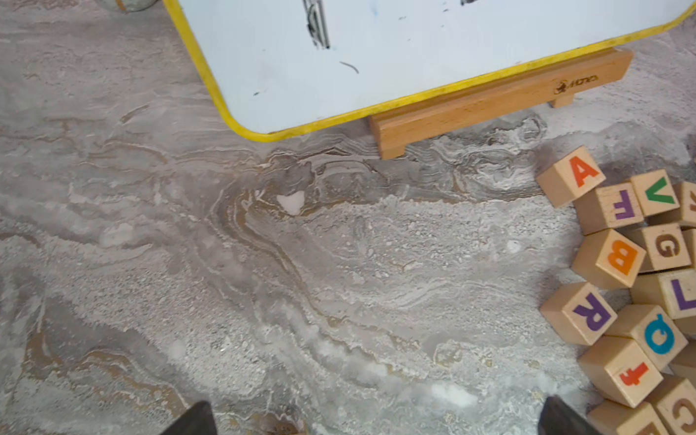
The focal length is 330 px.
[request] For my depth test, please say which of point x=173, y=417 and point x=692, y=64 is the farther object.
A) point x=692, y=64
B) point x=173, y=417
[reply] A) point x=692, y=64
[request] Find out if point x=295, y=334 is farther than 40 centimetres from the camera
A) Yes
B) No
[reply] B) No
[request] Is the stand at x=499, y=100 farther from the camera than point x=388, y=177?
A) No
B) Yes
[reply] A) No
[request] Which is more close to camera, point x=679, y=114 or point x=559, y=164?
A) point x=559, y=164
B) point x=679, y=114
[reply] A) point x=559, y=164
